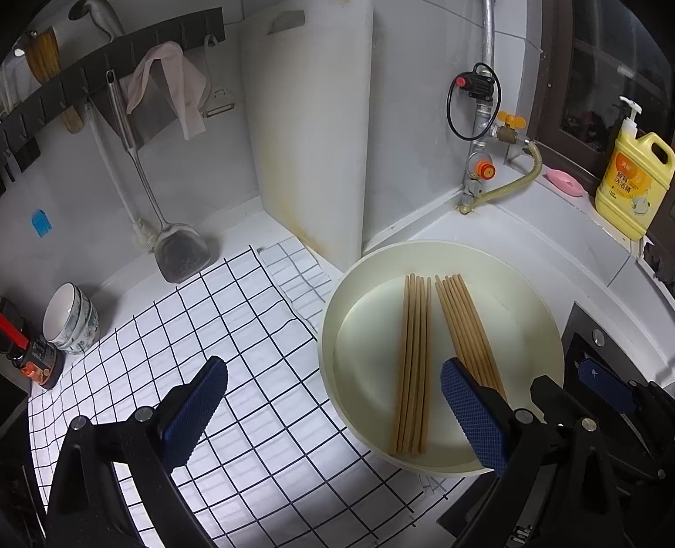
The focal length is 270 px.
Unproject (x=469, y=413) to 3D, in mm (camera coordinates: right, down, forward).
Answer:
(48, 50, 79)

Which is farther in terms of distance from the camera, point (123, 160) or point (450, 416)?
point (123, 160)

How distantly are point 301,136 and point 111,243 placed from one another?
1.260ft

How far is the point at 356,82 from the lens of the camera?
0.21 m

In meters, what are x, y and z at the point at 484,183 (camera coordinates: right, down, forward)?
(0.303, -0.189, 0.469)

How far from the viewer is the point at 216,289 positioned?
0.39 m

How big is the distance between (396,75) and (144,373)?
52.2 cm

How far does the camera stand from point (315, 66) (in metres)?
0.23

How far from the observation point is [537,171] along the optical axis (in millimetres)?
334

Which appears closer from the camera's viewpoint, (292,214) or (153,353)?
(153,353)

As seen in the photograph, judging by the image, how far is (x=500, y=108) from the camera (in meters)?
0.34

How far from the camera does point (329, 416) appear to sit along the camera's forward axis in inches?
10.65

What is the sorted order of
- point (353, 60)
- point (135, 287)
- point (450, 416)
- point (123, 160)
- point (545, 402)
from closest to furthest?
point (545, 402) → point (353, 60) → point (450, 416) → point (123, 160) → point (135, 287)

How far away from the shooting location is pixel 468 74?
11.59 inches

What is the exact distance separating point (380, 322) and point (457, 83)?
1.239 feet

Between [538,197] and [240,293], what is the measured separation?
22.25 inches

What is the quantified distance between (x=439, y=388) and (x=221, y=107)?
0.49 m

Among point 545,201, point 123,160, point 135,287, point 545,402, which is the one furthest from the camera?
point 135,287

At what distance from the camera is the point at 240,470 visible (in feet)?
0.74

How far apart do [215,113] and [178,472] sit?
0.51 metres

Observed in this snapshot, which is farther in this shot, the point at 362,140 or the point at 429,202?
the point at 429,202

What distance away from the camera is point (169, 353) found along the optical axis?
324 mm

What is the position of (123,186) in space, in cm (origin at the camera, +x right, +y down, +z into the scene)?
(-35.2, -14.9, 31.9)
